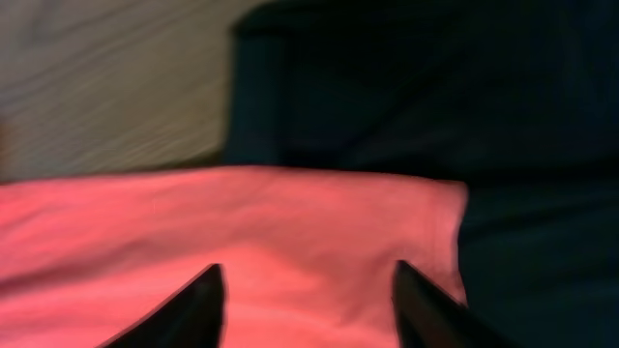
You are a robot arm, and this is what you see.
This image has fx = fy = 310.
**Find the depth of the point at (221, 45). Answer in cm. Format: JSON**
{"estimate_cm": 25}

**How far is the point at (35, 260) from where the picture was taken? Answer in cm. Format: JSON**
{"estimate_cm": 28}

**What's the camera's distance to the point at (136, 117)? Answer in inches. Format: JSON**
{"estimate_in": 10}

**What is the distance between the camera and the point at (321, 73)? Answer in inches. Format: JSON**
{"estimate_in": 9}

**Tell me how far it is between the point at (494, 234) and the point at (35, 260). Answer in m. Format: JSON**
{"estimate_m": 0.39}

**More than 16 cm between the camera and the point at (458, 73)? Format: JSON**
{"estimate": true}

